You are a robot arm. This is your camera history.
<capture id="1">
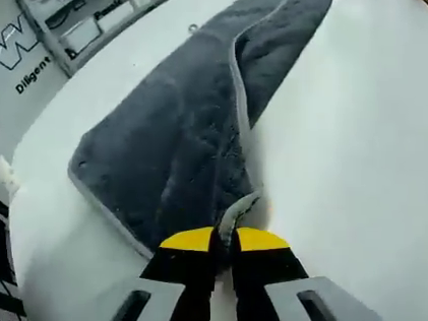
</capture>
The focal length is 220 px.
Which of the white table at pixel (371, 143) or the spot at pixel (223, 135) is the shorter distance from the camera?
The white table at pixel (371, 143) is closer.
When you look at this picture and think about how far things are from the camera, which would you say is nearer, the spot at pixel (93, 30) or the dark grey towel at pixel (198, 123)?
The dark grey towel at pixel (198, 123), I think.
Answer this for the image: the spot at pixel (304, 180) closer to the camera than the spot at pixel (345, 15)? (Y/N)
Y
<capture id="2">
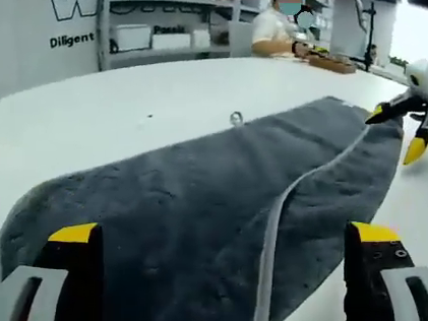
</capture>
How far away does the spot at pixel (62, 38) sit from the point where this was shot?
Approximately 158.3cm.
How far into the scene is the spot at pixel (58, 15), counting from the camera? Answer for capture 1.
152.8cm.
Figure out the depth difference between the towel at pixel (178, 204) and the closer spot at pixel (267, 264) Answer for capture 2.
Roughly 5.8cm farther from the camera.
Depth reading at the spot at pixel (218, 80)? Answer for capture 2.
Roughly 61.2cm.
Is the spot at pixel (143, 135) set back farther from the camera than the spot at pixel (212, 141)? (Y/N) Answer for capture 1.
Y
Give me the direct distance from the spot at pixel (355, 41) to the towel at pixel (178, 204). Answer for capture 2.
Somewhere around 554.4cm.
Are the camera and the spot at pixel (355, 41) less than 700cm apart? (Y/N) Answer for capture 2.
Y
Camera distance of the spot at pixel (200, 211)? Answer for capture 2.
Approximately 18.6cm.
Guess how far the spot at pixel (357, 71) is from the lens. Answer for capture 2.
127.1cm or so.
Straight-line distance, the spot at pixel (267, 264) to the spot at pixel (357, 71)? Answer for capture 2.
I'd say 170.9cm.
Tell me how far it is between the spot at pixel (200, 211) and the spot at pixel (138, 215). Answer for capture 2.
roughly 5.5cm
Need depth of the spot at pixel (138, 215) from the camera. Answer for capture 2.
About 17.7cm from the camera.
